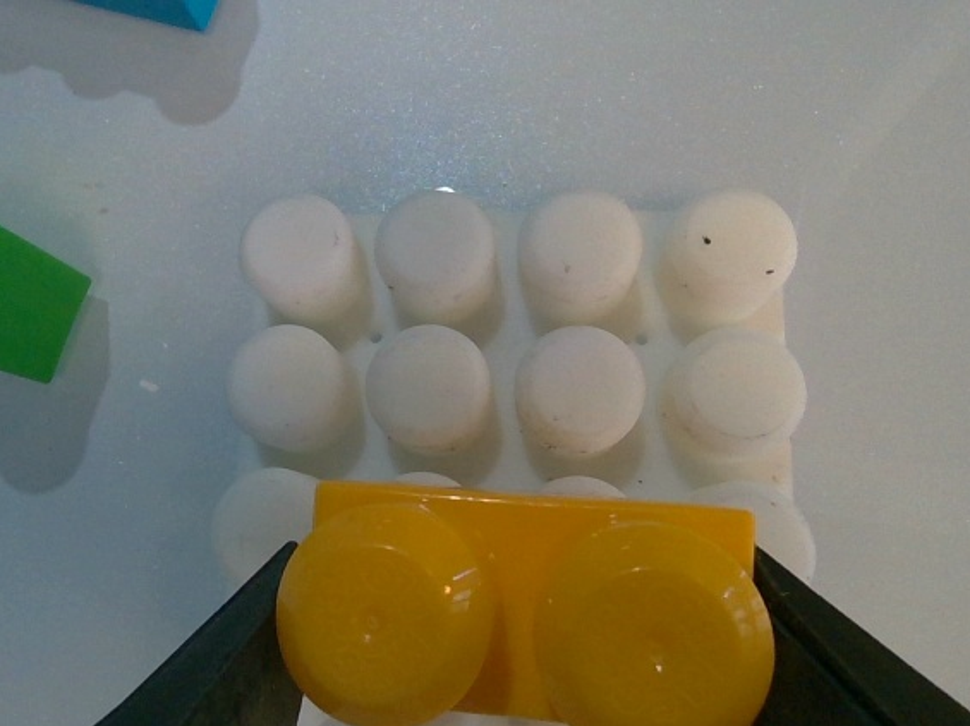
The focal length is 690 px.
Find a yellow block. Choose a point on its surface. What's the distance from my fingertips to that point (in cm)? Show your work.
Where the fingertips would meet: at (511, 564), depth ≈ 10.2 cm
Yellow block: at (612, 618), depth ≈ 7.5 cm
Forward = object depth - fingertip depth = 7.5 - 10.2 = -2.7 cm
Right of the fingertips ≈ 0.9 cm
Down from the fingertips ≈ 0.0 cm
Distance = √(forward² + right² + down²) = √((-2.7)² + 0.9² + 0.0²) = 2.8 cm
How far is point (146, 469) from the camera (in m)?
0.177
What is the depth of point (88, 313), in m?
0.186
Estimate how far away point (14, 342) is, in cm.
16.4
